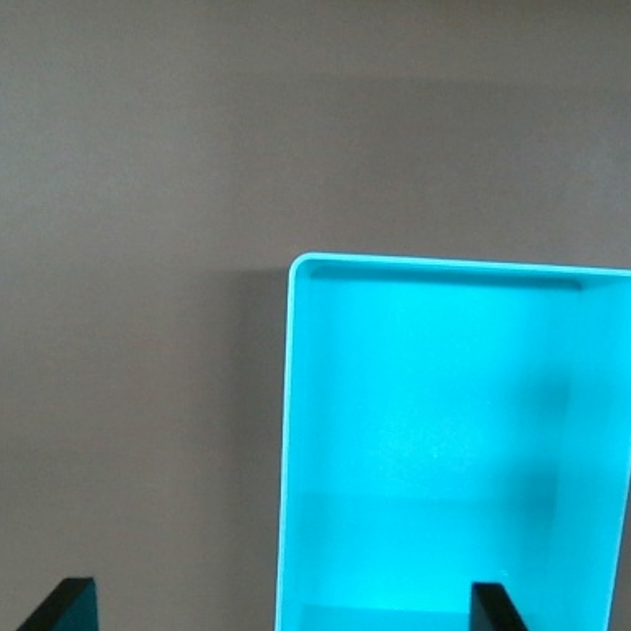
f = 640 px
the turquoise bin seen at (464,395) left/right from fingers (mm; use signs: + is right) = +122
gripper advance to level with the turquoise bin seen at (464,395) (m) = 0.353
